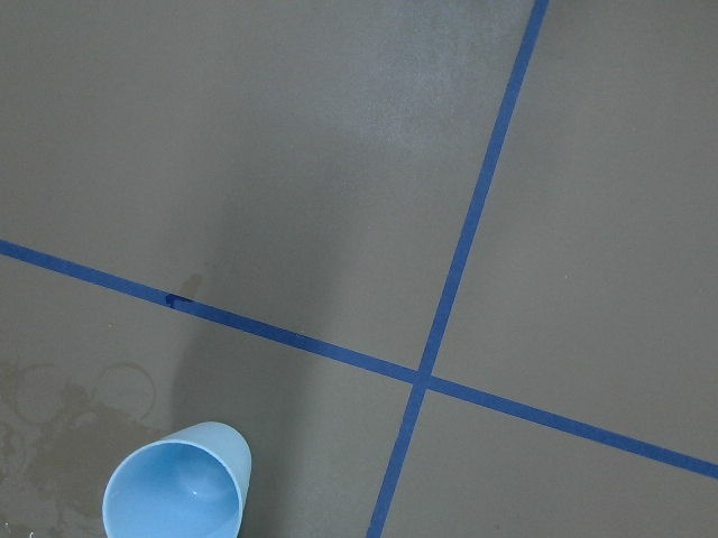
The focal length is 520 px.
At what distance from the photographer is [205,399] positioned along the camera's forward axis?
1.211 feet

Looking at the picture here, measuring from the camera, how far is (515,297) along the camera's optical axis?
37.5 centimetres

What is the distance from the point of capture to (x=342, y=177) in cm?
37.6

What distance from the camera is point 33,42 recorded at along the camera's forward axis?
377 millimetres

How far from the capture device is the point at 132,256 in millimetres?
372

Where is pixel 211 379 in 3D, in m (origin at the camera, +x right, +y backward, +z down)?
(-0.106, -0.370, 0.080)

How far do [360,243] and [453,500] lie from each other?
195mm

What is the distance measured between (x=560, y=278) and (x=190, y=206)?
27.3 cm

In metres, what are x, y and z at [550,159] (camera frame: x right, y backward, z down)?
(0.140, -0.379, -0.079)

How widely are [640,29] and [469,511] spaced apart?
0.376 m

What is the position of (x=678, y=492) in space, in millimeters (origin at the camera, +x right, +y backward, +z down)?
(230, -372, 163)

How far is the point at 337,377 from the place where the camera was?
371mm

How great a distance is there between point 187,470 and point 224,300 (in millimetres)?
123

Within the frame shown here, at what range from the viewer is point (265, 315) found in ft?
1.220

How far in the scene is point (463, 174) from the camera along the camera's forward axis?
378mm

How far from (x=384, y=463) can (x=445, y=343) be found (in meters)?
0.096

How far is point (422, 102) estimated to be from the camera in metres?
0.379

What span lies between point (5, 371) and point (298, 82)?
29.6 cm
